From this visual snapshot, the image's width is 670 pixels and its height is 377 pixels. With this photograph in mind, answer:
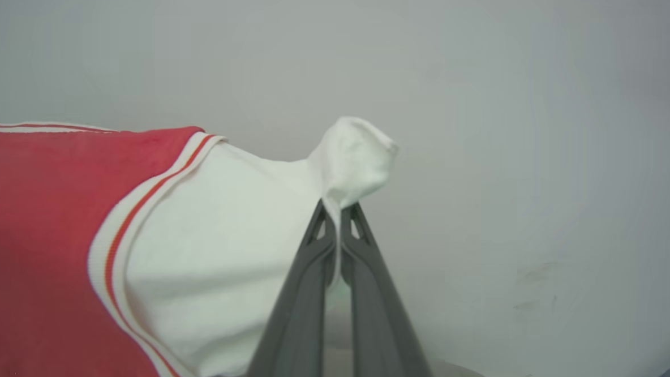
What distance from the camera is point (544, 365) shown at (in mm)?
629

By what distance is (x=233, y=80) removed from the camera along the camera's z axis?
378 millimetres

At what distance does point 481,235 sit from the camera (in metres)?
0.483

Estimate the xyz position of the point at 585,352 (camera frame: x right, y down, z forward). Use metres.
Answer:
(0.548, 0.359, 0.572)

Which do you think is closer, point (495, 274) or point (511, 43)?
point (511, 43)

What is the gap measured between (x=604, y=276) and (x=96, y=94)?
945mm

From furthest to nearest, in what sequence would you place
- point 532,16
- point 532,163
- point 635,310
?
point 635,310 → point 532,163 → point 532,16

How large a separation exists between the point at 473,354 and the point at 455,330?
0.337 ft

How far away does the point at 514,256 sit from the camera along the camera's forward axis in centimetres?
50.3

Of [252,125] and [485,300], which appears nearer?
[252,125]

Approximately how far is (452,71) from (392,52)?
86 millimetres

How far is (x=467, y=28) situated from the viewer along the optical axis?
1.129 feet

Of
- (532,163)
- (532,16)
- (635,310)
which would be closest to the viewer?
(532,16)

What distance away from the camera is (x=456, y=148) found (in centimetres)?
41.4

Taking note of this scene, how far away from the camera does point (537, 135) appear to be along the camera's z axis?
1.323ft

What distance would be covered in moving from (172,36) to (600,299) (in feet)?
2.972

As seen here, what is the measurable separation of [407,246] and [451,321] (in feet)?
0.757

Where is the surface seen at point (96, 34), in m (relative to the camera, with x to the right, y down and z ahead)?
(-0.320, -0.206, 0.352)

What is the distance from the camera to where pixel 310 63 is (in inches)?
14.49

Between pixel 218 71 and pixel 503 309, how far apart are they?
0.681 m

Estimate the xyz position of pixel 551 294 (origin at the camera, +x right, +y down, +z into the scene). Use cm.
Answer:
(44.1, 21.7, 54.7)

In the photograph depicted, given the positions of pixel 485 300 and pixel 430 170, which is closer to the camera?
pixel 430 170

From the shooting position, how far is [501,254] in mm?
501
